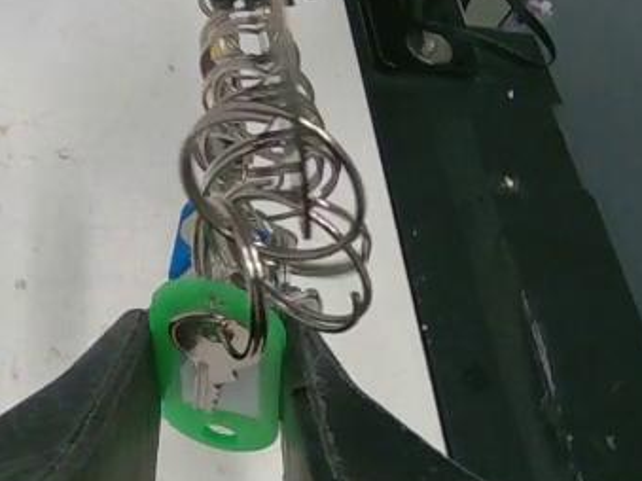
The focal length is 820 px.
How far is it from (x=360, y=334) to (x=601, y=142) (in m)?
0.235

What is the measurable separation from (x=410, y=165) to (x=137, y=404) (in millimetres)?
379

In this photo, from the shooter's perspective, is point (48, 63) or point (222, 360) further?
point (48, 63)

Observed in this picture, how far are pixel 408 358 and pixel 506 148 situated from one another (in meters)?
0.168

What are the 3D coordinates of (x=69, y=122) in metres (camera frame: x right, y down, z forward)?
(-0.132, -0.062, 0.420)

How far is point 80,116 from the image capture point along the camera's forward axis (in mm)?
424

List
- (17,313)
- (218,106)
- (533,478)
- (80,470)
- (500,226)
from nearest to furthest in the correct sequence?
1. (80,470)
2. (218,106)
3. (17,313)
4. (533,478)
5. (500,226)

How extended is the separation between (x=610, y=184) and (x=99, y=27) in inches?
12.70

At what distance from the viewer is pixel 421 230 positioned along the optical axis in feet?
1.489

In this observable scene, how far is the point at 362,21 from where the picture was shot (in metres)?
0.532

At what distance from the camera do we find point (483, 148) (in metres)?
0.502

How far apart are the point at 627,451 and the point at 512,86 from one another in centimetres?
24.1

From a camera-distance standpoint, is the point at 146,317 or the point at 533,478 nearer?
the point at 146,317

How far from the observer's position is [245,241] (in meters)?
0.122

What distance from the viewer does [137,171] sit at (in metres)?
0.417

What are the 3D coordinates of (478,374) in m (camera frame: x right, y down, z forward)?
(0.077, 0.066, 0.414)

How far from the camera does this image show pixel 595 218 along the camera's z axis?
49.9 centimetres

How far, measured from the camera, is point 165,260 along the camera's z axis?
15.47 inches

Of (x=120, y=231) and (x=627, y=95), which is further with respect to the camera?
(x=627, y=95)

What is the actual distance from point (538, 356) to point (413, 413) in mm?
81

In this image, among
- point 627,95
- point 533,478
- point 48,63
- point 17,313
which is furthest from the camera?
point 627,95

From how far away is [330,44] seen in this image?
1.687 ft

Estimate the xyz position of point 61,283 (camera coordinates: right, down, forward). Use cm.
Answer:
(-12.0, 2.0, 36.9)
